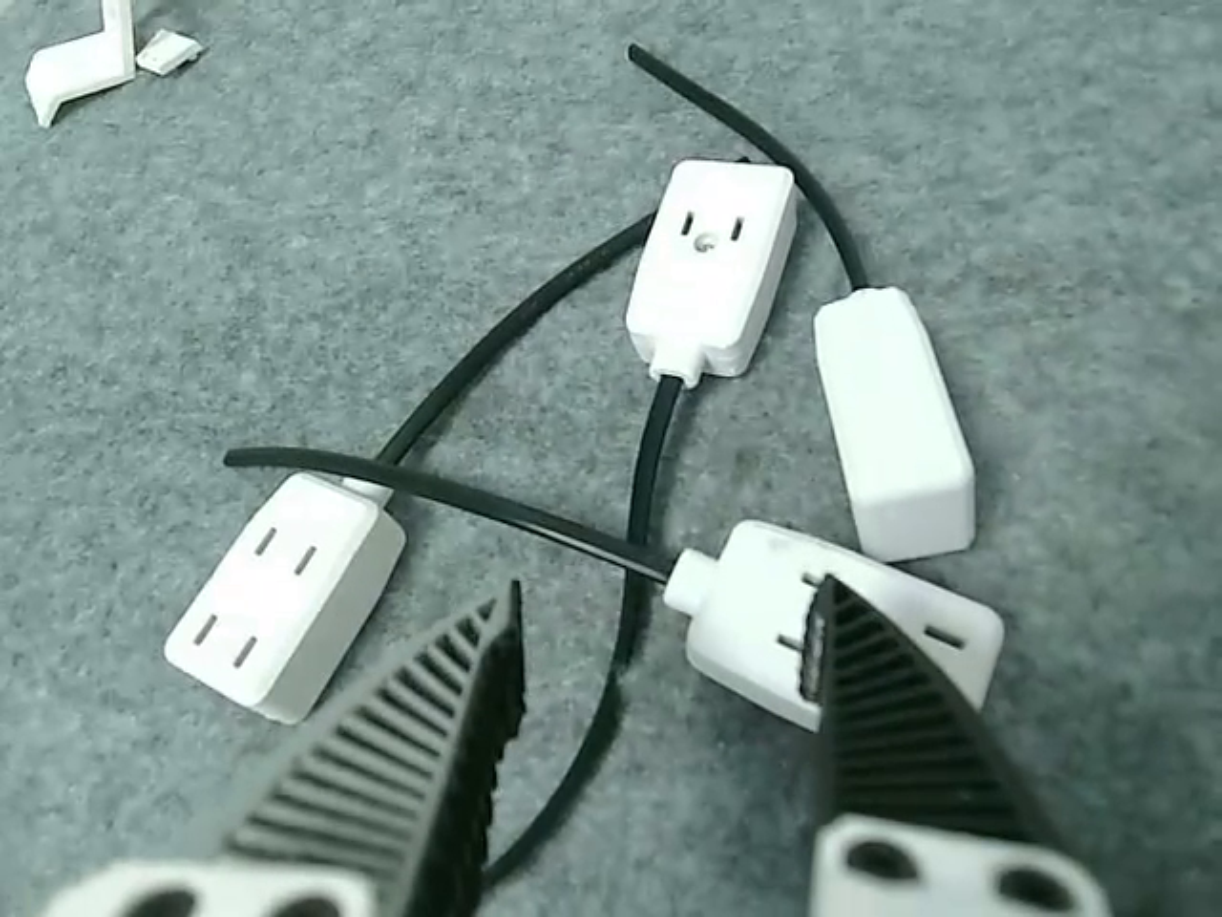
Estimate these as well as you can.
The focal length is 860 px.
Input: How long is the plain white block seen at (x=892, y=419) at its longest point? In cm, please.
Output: Around 5.4 centimetres long.
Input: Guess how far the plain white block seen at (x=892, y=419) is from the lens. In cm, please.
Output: Approximately 15.7 centimetres.
